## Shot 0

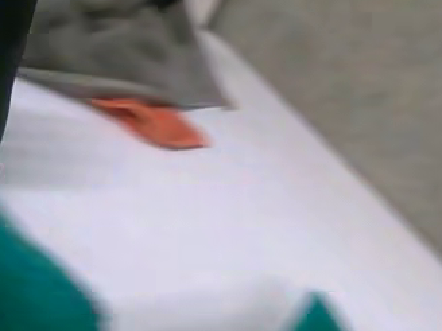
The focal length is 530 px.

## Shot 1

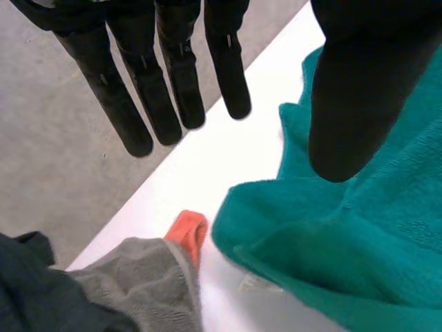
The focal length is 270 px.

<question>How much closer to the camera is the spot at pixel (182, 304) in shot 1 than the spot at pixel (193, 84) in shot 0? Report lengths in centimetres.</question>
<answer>35.0 cm.</answer>
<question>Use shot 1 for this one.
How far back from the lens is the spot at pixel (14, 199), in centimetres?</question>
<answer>Approx. 53.3 cm.</answer>
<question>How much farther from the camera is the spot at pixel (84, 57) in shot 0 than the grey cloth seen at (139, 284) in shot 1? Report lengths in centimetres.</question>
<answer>19.6 cm.</answer>
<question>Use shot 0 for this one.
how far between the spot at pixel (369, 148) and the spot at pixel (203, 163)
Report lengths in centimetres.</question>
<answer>Approx. 29.1 cm.</answer>
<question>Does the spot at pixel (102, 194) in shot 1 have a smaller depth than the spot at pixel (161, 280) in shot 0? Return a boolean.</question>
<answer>False</answer>
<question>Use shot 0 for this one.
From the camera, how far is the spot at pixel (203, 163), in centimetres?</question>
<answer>Approx. 51.0 cm.</answer>
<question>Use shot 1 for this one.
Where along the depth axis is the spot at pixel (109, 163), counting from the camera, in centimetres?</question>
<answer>Approx. 61.2 cm.</answer>
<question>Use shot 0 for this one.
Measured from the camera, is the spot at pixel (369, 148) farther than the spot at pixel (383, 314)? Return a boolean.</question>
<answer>True</answer>
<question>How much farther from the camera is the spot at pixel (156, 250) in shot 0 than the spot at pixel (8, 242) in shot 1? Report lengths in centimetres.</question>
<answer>11.1 cm.</answer>
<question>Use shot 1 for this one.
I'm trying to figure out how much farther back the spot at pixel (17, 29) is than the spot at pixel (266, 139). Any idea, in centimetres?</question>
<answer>Approx. 6.9 cm.</answer>
